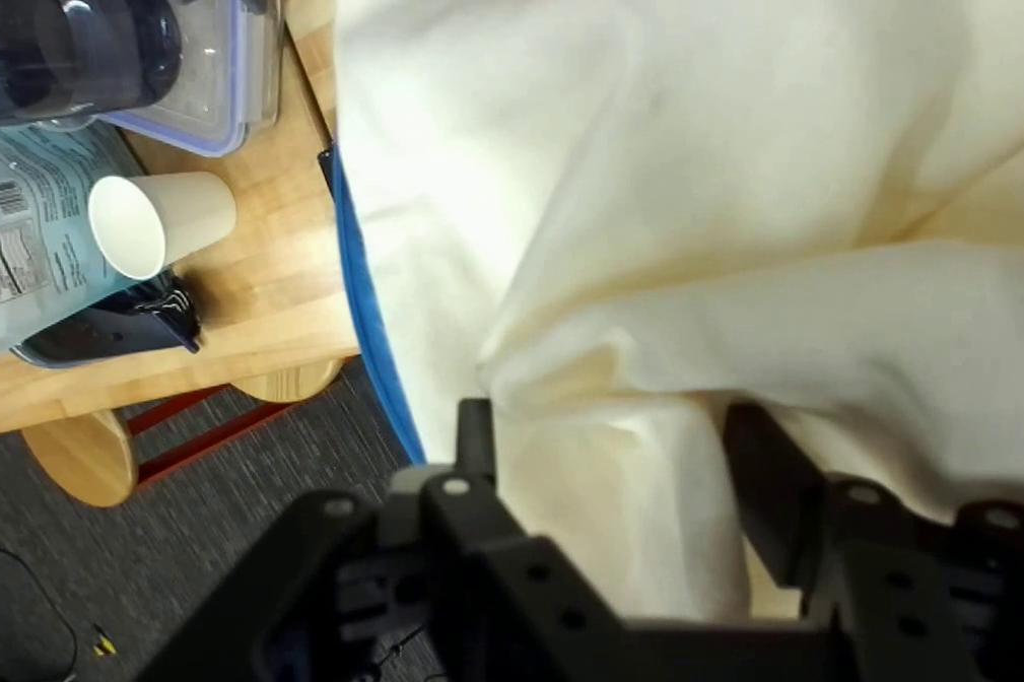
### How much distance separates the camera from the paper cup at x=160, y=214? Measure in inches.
The depth is 22.6 inches.

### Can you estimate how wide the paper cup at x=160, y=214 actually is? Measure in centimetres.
About 7.2 centimetres, judging by the image.

